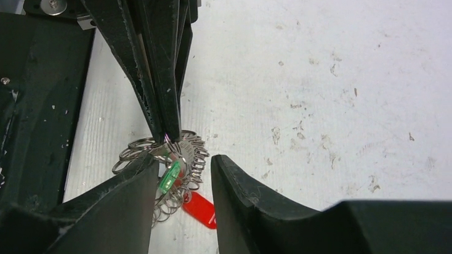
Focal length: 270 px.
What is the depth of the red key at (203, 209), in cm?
27.0
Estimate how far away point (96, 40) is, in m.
0.319
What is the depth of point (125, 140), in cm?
28.8
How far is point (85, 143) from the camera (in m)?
0.280
